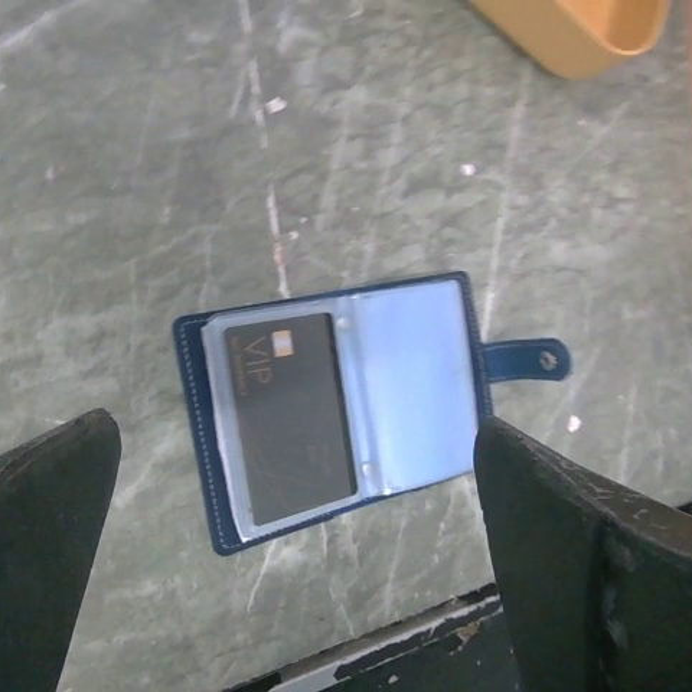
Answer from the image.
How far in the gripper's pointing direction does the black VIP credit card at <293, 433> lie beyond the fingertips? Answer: 2.5in.
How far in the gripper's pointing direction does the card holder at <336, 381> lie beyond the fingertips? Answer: 3.5in.
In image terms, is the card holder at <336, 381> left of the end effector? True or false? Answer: False.
